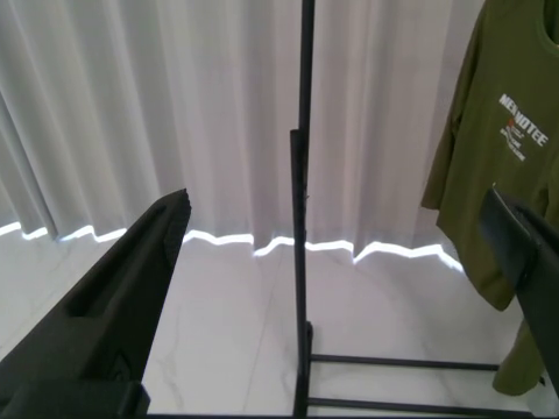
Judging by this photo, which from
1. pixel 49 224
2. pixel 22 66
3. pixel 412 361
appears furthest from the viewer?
pixel 49 224

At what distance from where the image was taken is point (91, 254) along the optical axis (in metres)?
1.59

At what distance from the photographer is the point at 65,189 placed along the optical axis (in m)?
1.62

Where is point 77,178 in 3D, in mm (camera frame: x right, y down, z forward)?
(-816, -125, 1580)

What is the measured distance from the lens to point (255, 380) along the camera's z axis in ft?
3.58

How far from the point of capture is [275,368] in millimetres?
1123

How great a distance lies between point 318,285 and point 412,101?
2.476 feet

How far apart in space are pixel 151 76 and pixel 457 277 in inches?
53.97

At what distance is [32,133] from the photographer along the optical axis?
1.47 m

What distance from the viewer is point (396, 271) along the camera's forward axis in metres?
1.47

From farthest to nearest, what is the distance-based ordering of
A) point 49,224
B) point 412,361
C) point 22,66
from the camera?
point 49,224 → point 22,66 → point 412,361

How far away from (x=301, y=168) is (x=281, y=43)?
736mm

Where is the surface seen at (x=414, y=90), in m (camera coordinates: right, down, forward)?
(0.472, -0.418, 1.294)

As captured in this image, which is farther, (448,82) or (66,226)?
(66,226)

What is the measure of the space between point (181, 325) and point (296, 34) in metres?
1.04

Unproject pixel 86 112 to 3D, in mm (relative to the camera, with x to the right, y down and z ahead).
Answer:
(-713, -362, 1445)

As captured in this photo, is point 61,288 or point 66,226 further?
point 66,226

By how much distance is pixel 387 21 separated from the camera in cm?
119.2

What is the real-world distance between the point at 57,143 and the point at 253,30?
34.67 inches

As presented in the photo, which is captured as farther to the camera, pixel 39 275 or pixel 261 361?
pixel 39 275

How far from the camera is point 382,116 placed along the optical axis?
1360 millimetres

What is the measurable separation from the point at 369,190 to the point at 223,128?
2.060 ft

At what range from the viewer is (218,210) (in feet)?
5.46
